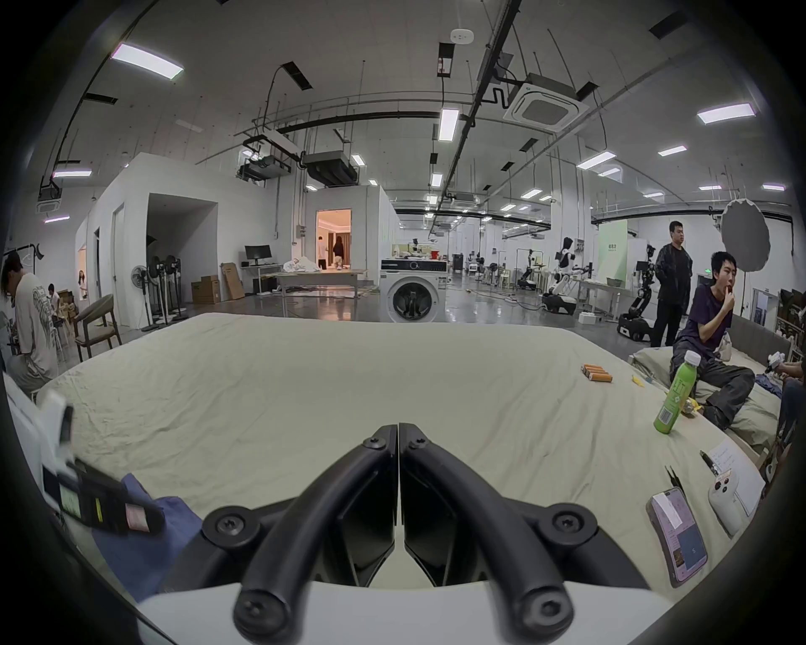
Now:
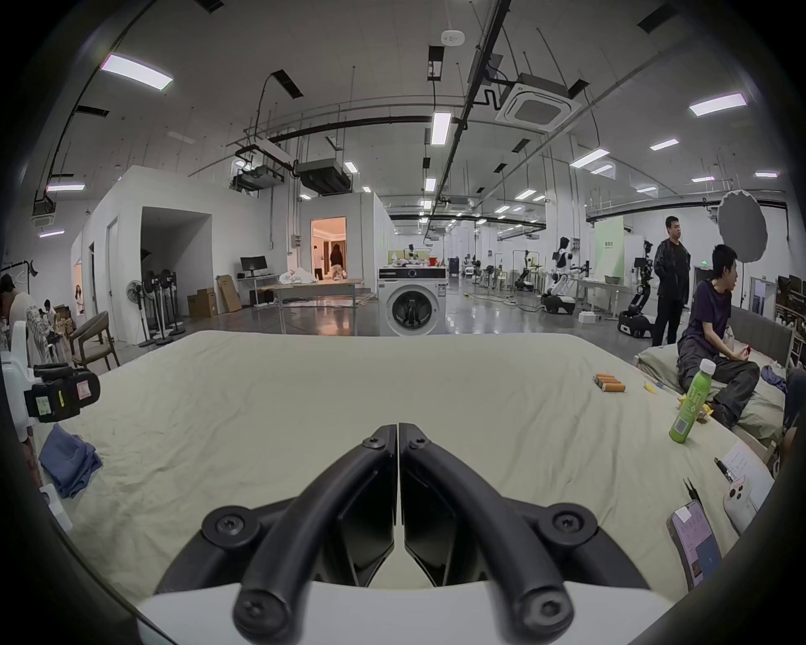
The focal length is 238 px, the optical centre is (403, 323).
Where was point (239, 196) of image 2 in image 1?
[245, 185]
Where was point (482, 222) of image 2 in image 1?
[488, 219]
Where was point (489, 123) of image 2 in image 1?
[497, 121]
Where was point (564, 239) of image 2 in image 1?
[568, 240]
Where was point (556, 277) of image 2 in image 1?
[558, 277]
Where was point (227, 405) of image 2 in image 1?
[230, 376]
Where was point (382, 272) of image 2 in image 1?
[384, 263]
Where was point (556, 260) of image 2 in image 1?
[559, 260]
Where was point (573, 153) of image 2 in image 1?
[580, 155]
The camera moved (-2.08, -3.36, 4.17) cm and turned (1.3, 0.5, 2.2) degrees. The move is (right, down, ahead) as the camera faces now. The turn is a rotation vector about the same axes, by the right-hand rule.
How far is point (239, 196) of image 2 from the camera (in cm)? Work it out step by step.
In image 1: (245, 185)
Lens distortion: too large to triangulate
Estimated depth ≈ 470.3 cm
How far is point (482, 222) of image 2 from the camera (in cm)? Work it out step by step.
In image 1: (488, 219)
Lens distortion: too large to triangulate
Estimated depth ≈ 723.4 cm
